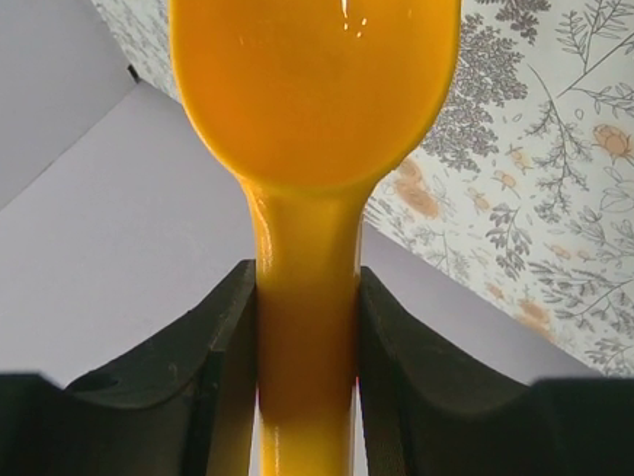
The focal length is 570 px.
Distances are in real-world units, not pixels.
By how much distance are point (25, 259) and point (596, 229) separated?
0.667 meters

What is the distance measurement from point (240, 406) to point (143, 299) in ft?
1.992

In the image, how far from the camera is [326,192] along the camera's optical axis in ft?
0.367

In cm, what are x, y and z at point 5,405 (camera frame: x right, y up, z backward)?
(-1.8, -1.0, -3.3)

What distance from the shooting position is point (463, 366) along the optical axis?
0.082 m

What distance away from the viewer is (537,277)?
1.455 ft

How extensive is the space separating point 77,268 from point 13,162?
0.574ft

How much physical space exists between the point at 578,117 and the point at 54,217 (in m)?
0.671

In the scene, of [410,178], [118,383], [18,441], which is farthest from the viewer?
[410,178]

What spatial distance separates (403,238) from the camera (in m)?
0.573

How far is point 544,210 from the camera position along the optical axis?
36.5 centimetres

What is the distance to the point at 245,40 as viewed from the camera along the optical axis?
105mm

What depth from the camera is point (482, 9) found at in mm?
267

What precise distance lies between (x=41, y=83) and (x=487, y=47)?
0.621 metres

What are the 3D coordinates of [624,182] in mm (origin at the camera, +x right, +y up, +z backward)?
(160, 29, -295)

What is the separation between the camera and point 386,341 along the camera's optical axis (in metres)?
0.092

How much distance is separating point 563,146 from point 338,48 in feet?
0.779

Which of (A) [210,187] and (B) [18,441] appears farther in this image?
(A) [210,187]

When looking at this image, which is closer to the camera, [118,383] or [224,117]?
[118,383]

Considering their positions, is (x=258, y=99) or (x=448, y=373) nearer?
(x=448, y=373)

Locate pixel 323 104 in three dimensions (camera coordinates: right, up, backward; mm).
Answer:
(1, 26, -109)

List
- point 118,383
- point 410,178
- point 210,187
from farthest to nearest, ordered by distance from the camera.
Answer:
point 210,187, point 410,178, point 118,383

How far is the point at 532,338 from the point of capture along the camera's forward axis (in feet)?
1.870
